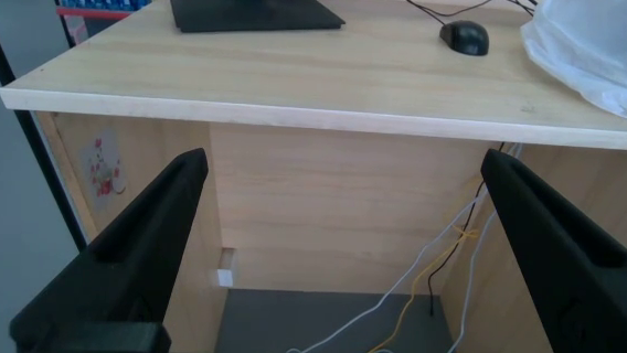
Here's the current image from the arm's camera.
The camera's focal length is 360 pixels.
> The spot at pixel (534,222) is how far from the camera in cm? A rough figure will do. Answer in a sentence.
The distance from the camera to the spot at pixel (534,222) is 10 centimetres.
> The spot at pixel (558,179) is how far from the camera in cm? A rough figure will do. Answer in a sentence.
The distance from the camera to the spot at pixel (558,179) is 70 centimetres.
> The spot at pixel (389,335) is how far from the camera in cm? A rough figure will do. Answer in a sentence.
The distance from the camera to the spot at pixel (389,335) is 109 centimetres.
